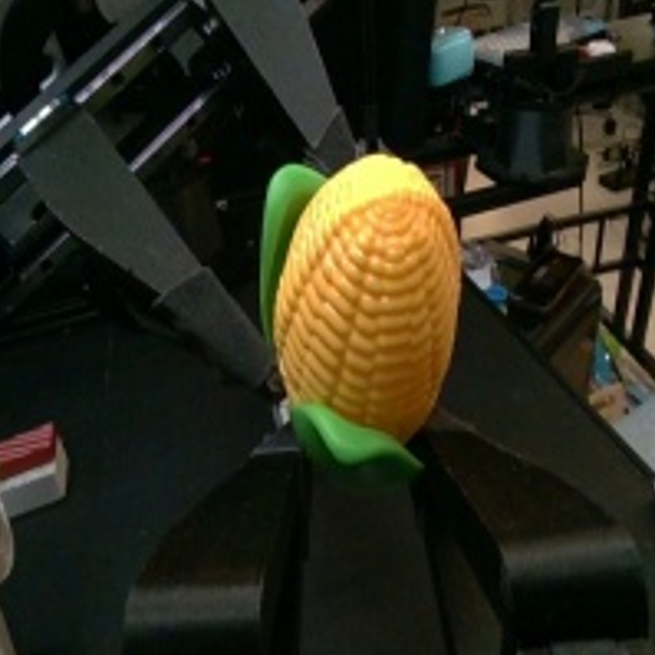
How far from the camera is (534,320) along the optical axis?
35.61 inches

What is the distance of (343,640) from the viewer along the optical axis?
30.2cm

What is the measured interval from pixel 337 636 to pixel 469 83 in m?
0.876

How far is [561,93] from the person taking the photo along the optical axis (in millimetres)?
728

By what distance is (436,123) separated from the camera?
3.246 ft

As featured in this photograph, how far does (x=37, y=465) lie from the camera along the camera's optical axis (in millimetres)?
407

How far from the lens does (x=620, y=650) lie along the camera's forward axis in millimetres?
69

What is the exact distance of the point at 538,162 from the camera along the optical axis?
2.476ft

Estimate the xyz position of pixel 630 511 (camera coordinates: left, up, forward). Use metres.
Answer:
(-0.211, -0.097, 0.347)

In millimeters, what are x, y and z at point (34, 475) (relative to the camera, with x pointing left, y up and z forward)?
(226, -86, 401)

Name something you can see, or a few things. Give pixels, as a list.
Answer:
- leaf [288, 225]

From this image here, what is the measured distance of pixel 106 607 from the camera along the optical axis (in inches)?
13.23
